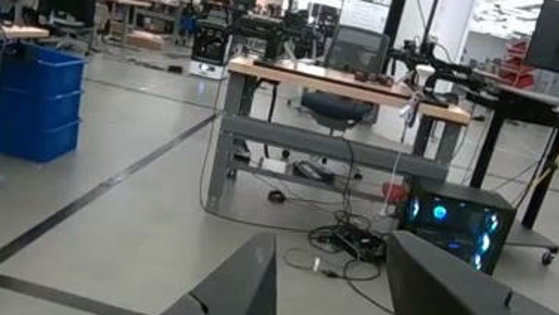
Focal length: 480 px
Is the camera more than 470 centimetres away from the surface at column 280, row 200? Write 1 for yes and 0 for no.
0

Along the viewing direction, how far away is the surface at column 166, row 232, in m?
2.347 metres

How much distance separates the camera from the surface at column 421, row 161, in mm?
2476 millimetres

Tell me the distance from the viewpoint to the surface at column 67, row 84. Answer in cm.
281.3 centimetres

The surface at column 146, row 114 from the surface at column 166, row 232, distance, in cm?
210.4 centimetres

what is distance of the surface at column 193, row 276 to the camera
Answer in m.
2.020 metres

